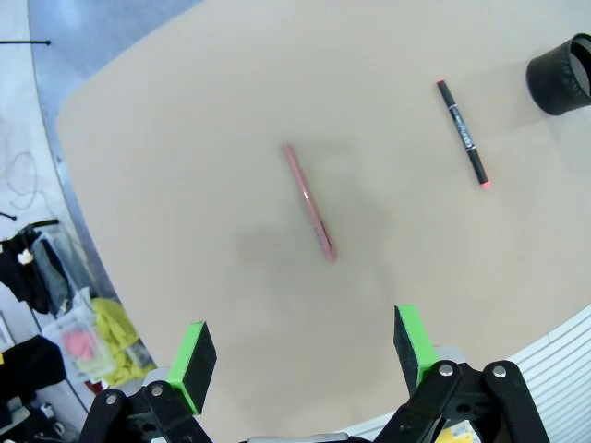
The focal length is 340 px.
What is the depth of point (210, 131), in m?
0.381
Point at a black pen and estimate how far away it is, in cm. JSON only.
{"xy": [463, 134], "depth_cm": 34.5}
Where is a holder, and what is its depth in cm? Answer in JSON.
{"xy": [561, 74], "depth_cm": 25.8}
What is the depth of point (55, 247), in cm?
148.4
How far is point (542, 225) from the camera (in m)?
0.353
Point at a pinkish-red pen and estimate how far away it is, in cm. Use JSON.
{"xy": [308, 200], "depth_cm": 37.8}
